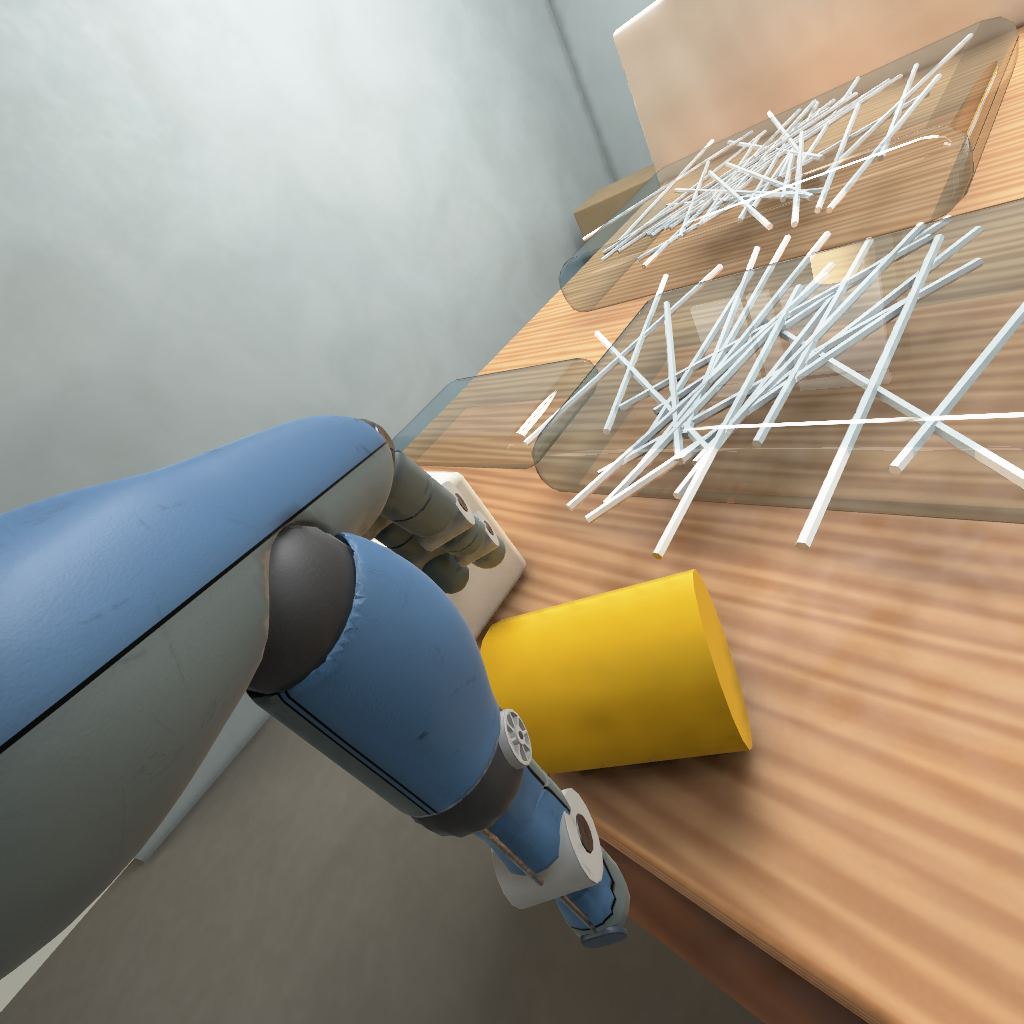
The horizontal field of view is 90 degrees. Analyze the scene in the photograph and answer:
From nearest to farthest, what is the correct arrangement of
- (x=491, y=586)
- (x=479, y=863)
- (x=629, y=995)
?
(x=491, y=586) → (x=629, y=995) → (x=479, y=863)

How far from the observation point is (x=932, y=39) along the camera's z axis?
0.863 m

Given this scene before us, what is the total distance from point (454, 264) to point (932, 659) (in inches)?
88.55

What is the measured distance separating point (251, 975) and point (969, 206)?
1.813 metres

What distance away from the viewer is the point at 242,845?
1.420 m

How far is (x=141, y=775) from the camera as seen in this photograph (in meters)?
0.071

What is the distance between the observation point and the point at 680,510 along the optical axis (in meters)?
0.325

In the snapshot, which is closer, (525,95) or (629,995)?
(629,995)

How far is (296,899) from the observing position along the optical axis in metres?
1.211

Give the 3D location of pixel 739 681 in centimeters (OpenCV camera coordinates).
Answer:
(13.1, 9.7, 29.1)

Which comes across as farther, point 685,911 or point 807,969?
point 685,911

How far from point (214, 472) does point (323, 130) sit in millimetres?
2171

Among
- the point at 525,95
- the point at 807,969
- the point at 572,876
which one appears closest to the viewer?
the point at 572,876

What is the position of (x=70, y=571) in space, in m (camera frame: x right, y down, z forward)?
(-0.063, 0.008, 0.072)

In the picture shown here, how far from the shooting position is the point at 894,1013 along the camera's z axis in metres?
0.180

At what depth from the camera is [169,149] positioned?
1461 millimetres

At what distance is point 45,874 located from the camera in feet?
0.210

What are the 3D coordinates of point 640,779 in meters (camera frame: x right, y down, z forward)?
(0.071, 0.148, 0.280)

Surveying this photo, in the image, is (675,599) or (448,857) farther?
(448,857)

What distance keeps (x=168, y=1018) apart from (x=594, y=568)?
1581 mm

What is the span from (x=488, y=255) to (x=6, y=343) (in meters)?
1.692

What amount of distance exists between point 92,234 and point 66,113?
0.949 feet

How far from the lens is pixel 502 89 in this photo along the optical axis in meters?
2.239
